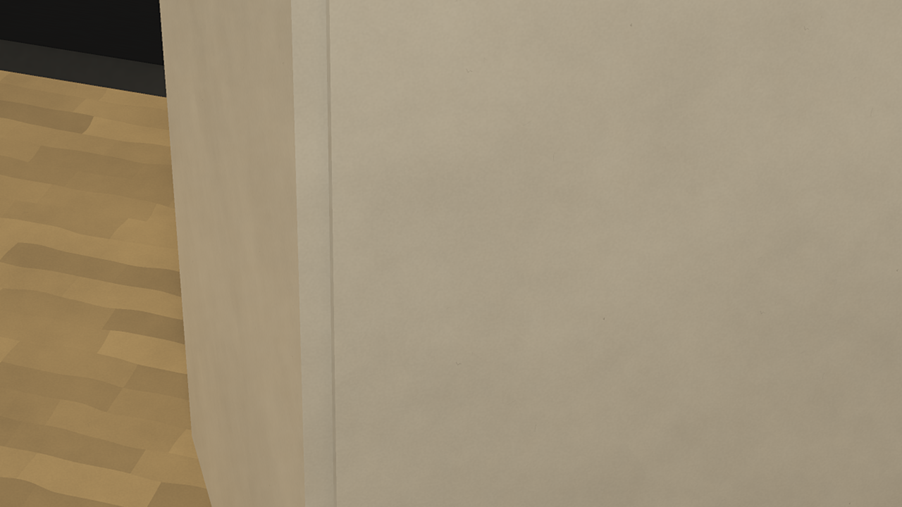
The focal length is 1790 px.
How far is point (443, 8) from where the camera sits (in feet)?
1.359

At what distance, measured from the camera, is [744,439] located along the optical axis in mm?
525

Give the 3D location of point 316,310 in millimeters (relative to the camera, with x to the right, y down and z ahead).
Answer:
(-34, 15, 457)

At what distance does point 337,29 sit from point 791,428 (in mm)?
202

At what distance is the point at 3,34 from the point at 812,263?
258.5 centimetres

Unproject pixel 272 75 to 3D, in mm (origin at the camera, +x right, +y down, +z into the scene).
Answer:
(-44, -44, 443)

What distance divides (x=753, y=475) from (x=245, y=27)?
20.2 cm

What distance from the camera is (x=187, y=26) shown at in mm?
583

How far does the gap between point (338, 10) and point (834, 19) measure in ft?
0.423

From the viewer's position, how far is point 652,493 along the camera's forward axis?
526 millimetres

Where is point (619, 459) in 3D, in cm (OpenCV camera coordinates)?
(4.8, 5.9, 51.4)

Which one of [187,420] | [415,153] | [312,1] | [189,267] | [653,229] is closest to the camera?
[312,1]

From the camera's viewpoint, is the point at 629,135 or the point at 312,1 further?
the point at 629,135

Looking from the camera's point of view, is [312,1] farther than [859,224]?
No

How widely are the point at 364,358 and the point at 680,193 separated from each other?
93 mm

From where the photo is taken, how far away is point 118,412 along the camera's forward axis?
77.3 cm

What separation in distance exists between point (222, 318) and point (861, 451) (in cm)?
21.5

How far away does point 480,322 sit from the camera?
470 millimetres

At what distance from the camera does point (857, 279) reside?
502mm

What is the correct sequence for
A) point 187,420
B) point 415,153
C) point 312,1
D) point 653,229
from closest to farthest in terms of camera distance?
point 312,1 < point 415,153 < point 653,229 < point 187,420

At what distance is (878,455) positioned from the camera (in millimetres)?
546

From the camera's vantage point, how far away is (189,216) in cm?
65.3
